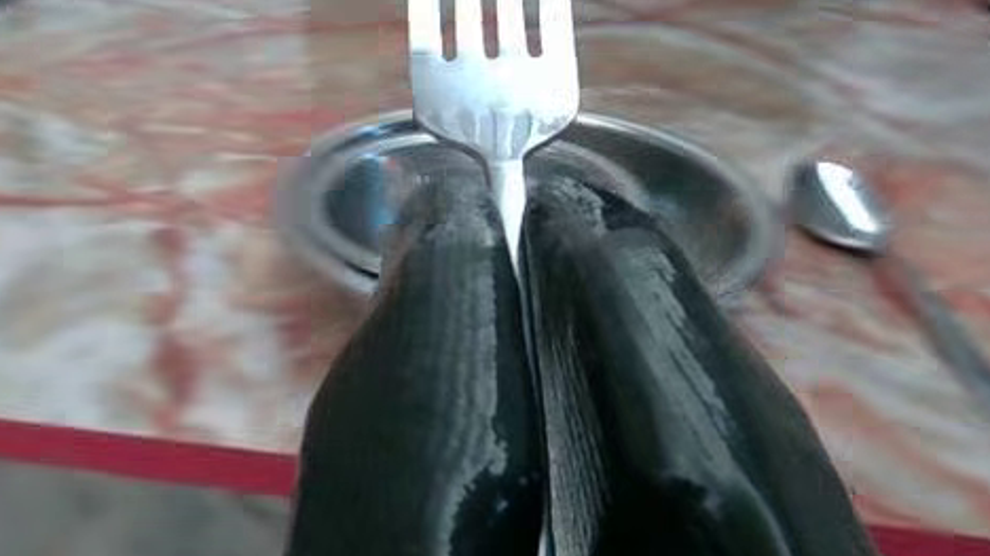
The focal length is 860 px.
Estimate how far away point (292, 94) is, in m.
0.531
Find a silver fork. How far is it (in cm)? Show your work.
Position in the image: (498, 108)
Edges: (411, 59), (573, 44)
Size in pixels = sqrt((573 - 411)^2 + (59 - 44)^2) = 163 px
Actual size: about 2.3 cm
Depth = focal length * actual size / size in pixels = 860 * 2.3 / 163 = 12.1 cm
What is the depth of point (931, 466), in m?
0.242
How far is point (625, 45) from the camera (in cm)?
62.6
